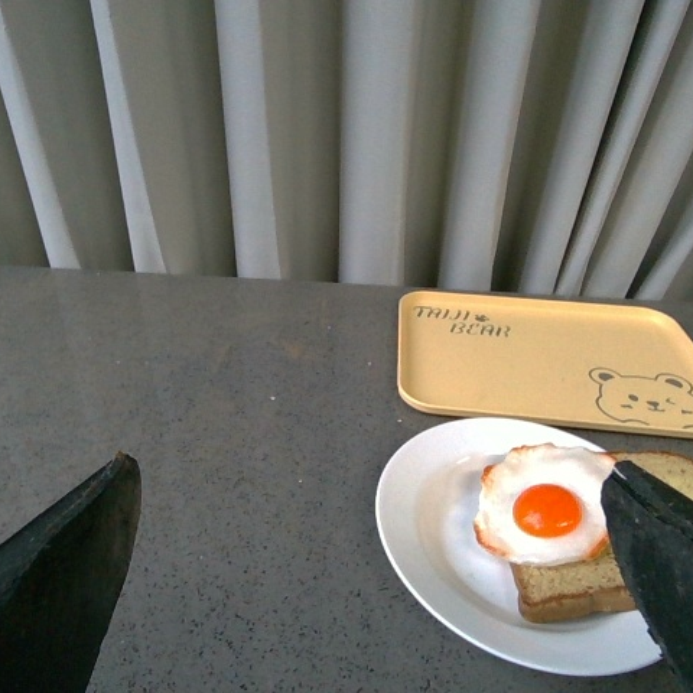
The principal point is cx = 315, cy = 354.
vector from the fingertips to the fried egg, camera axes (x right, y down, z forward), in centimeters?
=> [13.1, 8.0, 25.7]
